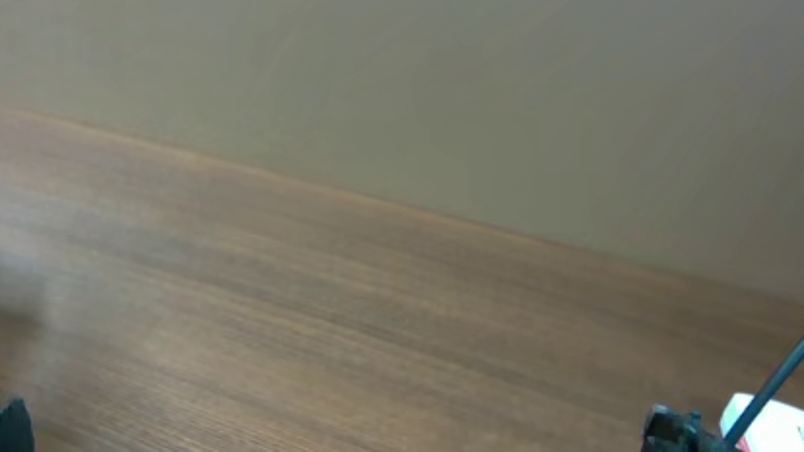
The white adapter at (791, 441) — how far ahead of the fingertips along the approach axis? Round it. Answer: 16 centimetres
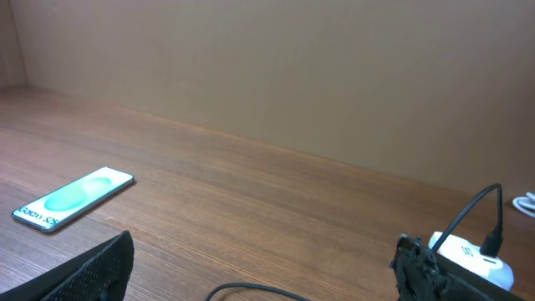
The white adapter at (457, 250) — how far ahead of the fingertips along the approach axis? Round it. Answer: 16 centimetres
